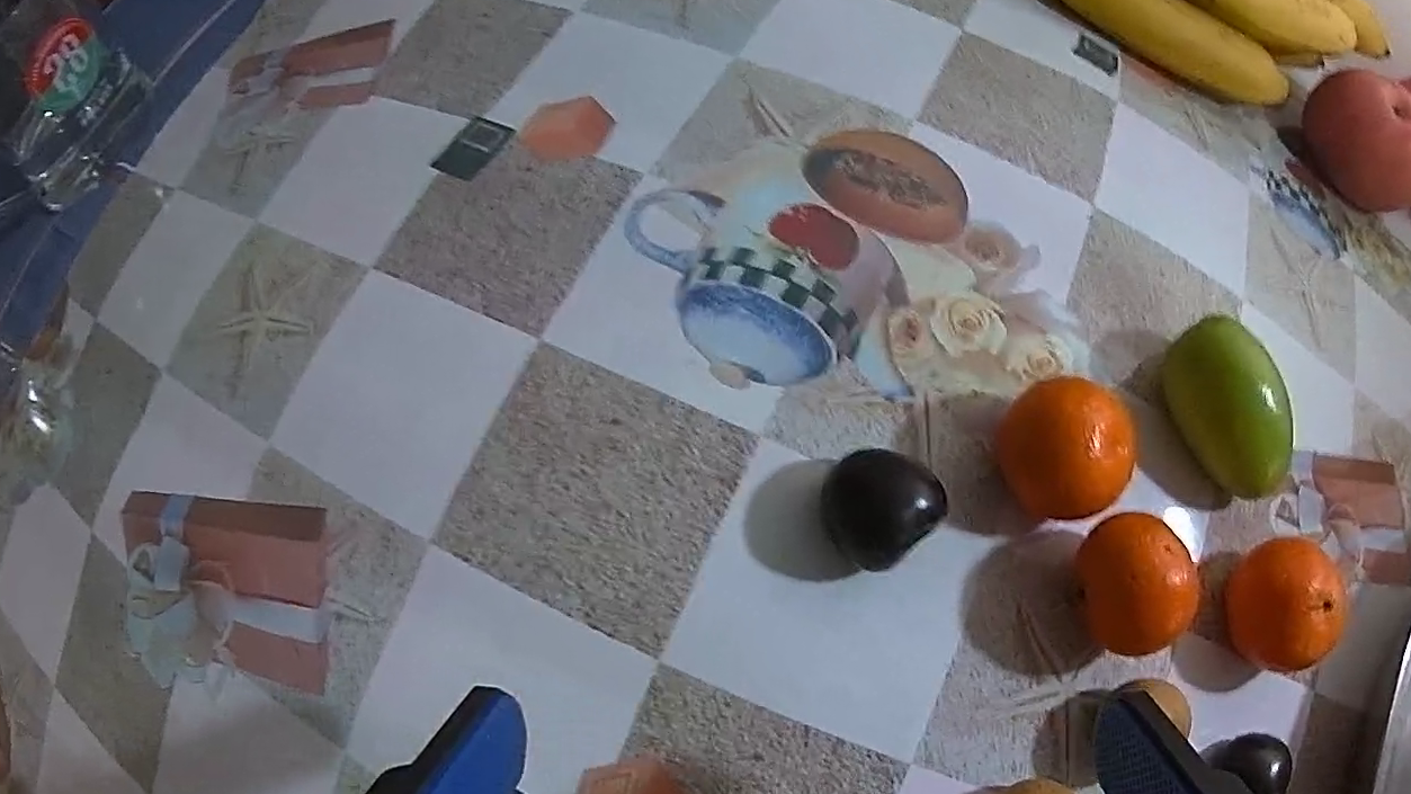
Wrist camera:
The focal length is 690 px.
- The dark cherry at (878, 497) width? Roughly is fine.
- 27 mm
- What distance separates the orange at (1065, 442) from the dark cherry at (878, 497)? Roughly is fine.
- 46 mm
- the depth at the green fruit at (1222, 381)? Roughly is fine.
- 164 mm
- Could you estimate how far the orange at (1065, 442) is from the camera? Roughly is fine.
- 153 mm
